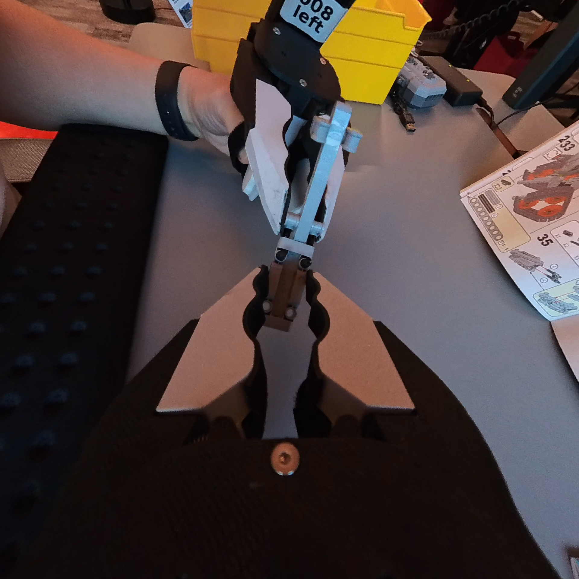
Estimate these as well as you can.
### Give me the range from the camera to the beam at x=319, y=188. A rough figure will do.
About 0.13 metres

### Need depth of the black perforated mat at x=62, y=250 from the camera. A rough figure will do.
About 0.18 metres

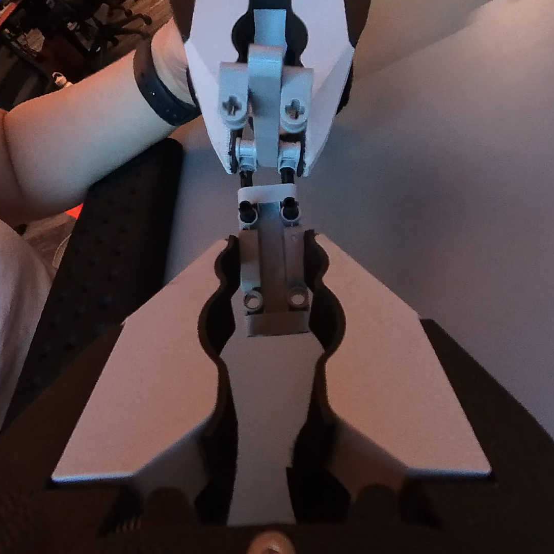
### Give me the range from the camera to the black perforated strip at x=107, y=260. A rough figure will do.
About 0.29 metres

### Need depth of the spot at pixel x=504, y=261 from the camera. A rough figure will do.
About 0.17 metres

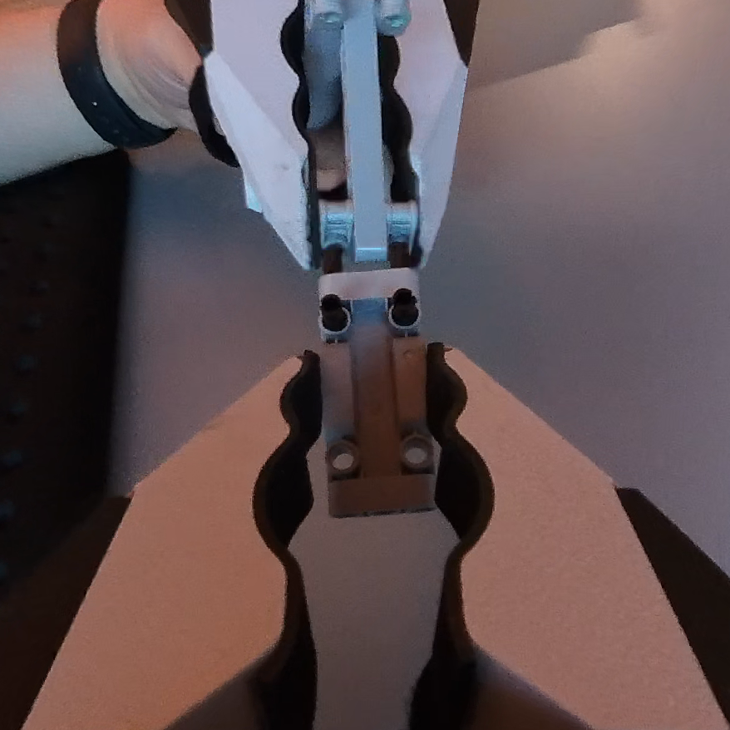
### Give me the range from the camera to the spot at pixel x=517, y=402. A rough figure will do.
About 0.11 metres

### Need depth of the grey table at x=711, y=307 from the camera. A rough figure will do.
About 0.23 metres

